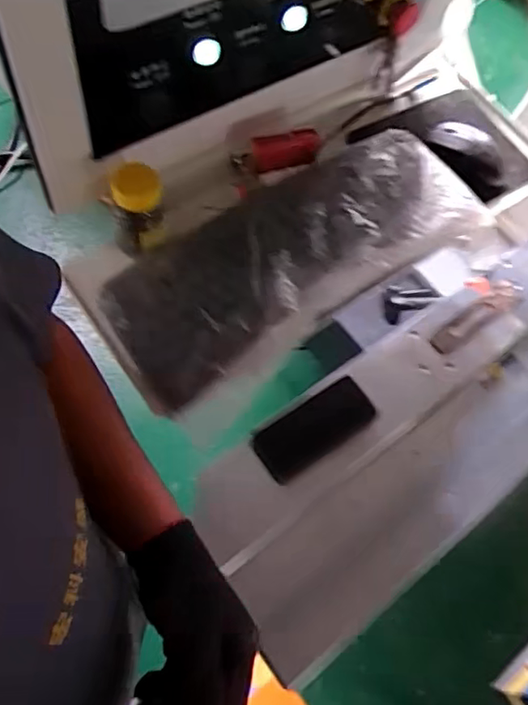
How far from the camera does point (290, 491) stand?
0.701m

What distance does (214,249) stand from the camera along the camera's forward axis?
2.026 ft

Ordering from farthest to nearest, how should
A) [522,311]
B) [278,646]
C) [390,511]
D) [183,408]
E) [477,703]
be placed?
[477,703] > [522,311] > [390,511] > [278,646] > [183,408]

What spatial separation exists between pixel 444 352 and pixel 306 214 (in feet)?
0.941

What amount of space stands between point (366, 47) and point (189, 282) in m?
0.382

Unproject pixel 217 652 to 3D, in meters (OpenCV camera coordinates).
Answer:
(-0.035, 0.228, 0.442)

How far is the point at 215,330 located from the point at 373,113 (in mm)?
407

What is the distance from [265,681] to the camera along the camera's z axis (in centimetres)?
125.5

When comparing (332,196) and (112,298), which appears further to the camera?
(332,196)

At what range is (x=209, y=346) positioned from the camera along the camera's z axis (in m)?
0.592

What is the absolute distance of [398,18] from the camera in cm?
70.0

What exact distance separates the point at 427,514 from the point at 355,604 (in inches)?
5.76

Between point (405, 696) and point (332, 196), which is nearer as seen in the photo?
point (332, 196)

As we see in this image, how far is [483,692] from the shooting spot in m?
1.433

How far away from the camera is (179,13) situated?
1.679ft

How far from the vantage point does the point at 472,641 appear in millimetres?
1541

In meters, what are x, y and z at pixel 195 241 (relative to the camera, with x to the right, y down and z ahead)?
(-0.073, -0.118, 0.620)

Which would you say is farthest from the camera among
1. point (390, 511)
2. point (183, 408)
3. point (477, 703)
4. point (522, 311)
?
point (477, 703)

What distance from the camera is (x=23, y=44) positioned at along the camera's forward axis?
52.1 centimetres

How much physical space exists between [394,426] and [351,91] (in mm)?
440

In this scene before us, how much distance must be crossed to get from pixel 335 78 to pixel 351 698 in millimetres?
1372

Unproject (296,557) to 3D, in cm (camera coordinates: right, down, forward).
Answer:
(3.8, 23.6, 66.9)
